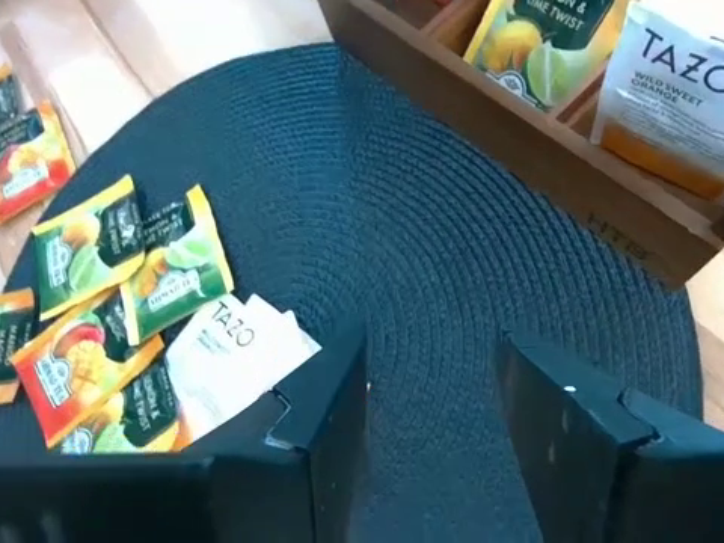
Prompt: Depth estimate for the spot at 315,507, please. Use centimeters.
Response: 6.1 centimeters

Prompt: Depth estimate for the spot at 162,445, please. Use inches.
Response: 9.5 inches

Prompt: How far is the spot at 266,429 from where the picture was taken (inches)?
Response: 2.5 inches

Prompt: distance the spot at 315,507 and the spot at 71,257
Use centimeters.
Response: 29.6 centimeters

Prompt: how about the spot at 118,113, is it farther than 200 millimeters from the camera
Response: yes

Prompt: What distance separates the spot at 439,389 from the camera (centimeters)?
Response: 22.4 centimeters

